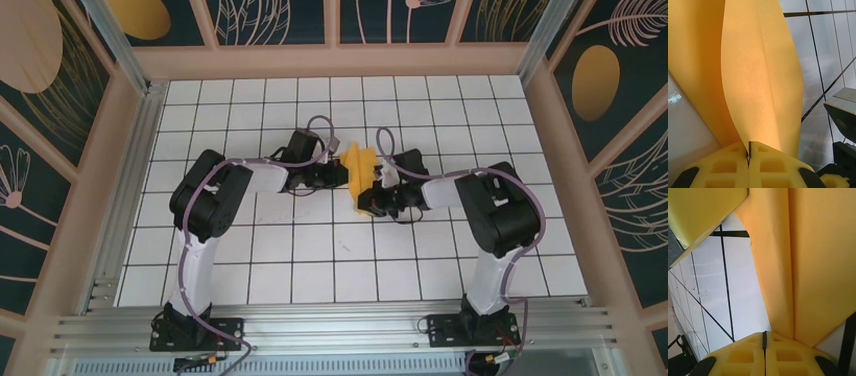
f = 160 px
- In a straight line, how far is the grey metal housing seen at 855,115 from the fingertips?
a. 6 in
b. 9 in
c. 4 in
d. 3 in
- d
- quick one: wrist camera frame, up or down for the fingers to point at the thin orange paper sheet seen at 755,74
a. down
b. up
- b
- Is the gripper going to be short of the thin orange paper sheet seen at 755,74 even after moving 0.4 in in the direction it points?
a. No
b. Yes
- b
